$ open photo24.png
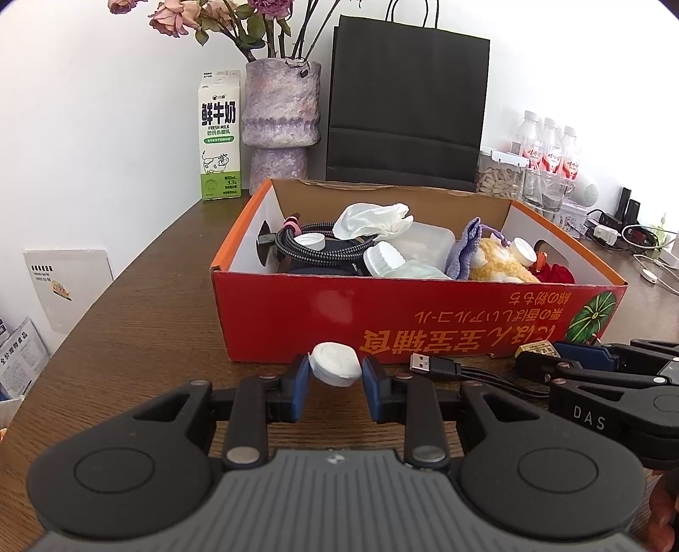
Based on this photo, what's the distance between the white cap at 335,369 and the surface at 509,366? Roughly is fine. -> 15 cm
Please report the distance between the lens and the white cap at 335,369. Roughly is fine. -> 15 cm
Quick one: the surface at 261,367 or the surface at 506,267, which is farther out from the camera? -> The surface at 506,267
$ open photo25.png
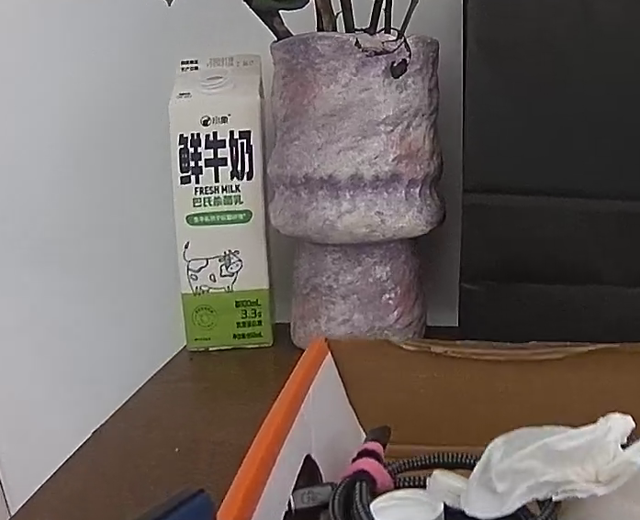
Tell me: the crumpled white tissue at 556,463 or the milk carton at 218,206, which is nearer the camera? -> The crumpled white tissue
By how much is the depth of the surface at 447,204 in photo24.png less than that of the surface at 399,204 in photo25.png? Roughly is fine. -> 10 cm
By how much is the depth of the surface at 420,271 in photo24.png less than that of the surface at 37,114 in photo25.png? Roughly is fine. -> 46 cm
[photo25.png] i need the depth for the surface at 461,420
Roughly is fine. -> 35 cm
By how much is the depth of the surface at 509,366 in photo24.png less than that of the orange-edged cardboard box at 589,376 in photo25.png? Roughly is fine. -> 13 cm
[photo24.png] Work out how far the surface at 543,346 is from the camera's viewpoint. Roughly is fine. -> 19 cm
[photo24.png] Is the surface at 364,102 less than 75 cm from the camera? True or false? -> True
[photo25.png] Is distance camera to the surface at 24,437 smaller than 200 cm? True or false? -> True
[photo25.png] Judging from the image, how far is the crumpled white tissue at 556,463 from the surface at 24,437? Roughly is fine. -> 71 cm
